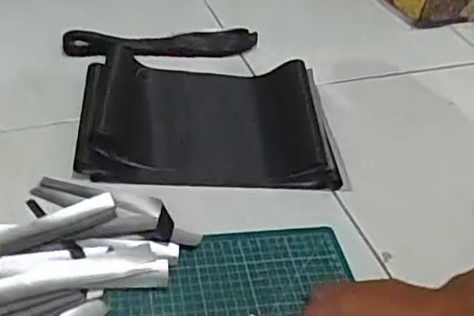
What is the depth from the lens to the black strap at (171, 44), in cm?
88.8
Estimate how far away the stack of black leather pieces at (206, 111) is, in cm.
76.5
